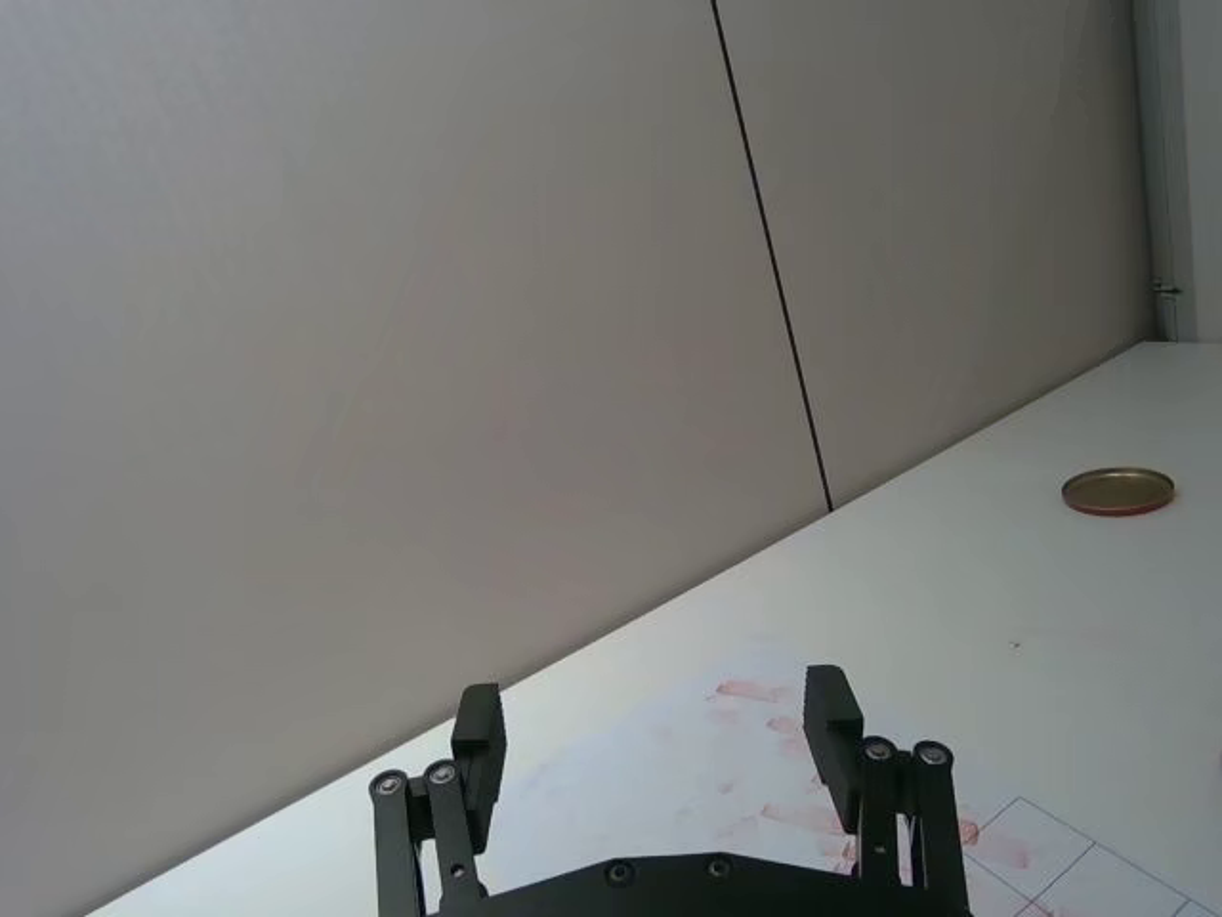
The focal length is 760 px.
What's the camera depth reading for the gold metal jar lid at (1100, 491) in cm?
approximately 51.2 cm
